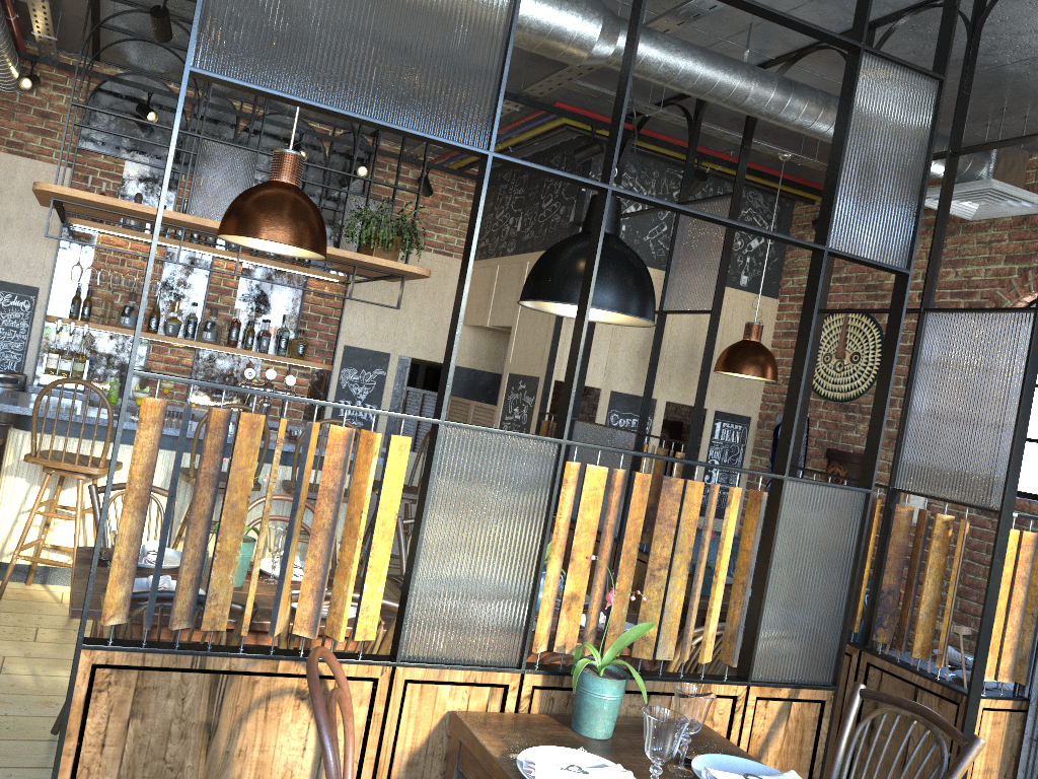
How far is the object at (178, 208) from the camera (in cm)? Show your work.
Endpoints: (178, 202), (182, 242)
Physical span ~ 29.2 cm
Span in pixels = sqrt((182 - 178)**2 + (242 - 202)**2) = 40 px
Focal length ~ 890 px
Depth = focal length * physical span / span in pixels = 890 * 29.2 / 40 = 649.7 cm
